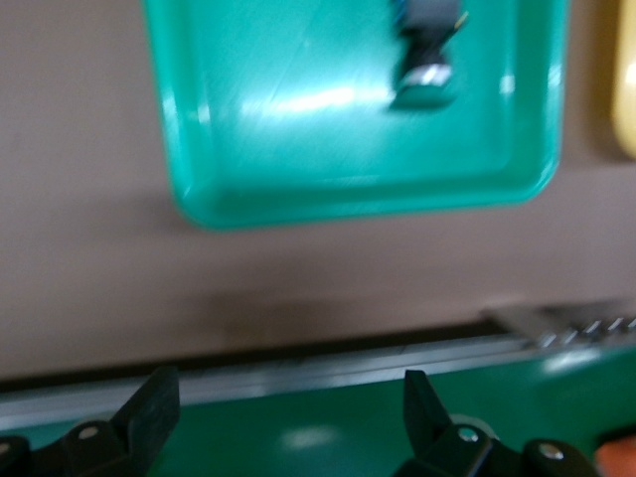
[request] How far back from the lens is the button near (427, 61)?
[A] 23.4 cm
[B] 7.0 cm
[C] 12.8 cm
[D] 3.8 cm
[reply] A
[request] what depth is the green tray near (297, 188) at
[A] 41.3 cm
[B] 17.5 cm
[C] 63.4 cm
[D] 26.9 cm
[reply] D
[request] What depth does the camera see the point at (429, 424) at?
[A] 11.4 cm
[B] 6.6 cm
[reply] A
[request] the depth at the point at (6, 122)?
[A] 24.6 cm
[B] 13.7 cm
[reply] A
